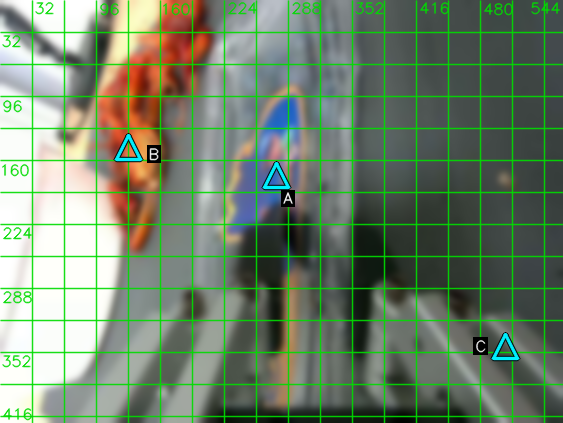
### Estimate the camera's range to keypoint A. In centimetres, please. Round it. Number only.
15

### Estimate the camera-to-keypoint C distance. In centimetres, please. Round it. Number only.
7

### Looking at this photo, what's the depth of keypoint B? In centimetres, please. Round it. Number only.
30

